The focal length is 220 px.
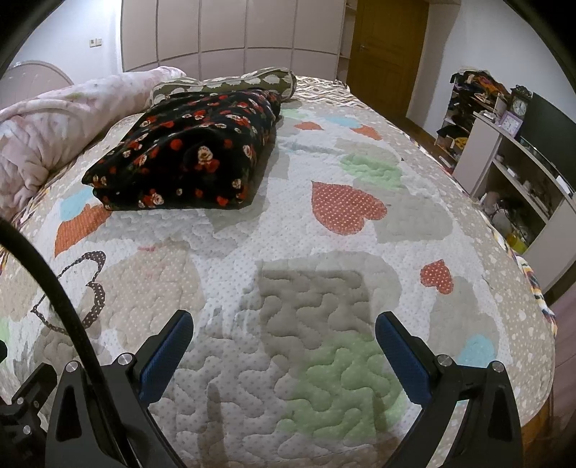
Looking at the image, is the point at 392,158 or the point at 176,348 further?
the point at 392,158

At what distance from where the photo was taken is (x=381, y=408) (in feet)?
0.372

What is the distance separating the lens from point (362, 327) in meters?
0.153

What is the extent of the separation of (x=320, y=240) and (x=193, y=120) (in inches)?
8.11

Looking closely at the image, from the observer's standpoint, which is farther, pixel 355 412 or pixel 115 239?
pixel 115 239

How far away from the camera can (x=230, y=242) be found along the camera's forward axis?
19.8 cm

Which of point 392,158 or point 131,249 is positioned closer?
point 131,249

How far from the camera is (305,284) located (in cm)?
17.5

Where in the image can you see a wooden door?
(388, 54)

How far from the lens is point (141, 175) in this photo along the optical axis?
0.612 feet

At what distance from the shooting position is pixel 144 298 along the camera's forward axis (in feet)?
0.503

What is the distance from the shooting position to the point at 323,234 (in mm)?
211

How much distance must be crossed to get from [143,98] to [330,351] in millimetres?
962

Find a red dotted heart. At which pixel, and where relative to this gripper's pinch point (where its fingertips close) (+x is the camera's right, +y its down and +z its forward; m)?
(342, 208), offset (0.065, -0.082, 0.111)

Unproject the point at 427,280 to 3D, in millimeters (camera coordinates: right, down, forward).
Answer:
(139, 31, 180)

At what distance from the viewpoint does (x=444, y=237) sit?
0.221 metres

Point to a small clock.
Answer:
(520, 104)

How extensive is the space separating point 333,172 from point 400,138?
11.89 inches

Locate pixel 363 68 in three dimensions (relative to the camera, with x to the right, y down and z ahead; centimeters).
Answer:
(96.3, -219.6, 189.4)
